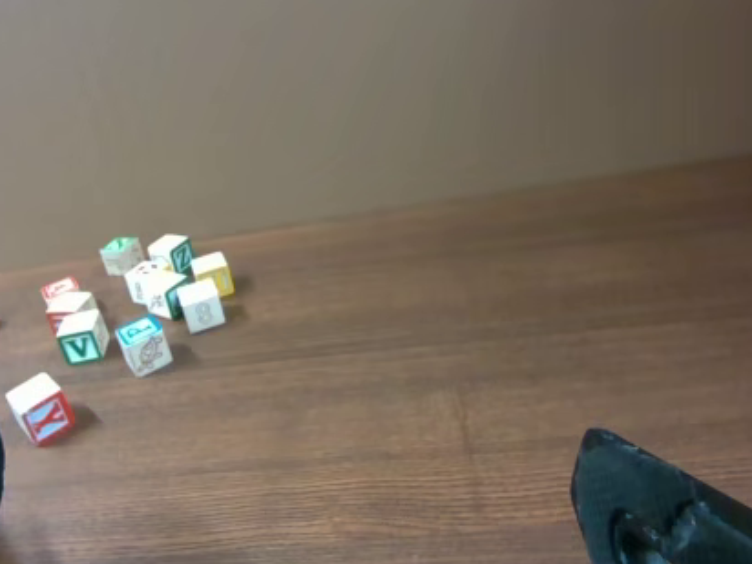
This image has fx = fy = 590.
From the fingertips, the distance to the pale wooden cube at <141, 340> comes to 355 millimeters.
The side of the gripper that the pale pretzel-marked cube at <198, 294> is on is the left.
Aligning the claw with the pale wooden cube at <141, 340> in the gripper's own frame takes 109 millimeters to the left and 175 millimeters down.
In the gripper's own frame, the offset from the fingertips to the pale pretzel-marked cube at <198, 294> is 75 millimeters to the left, 167 millimeters down and 343 millimeters forward.
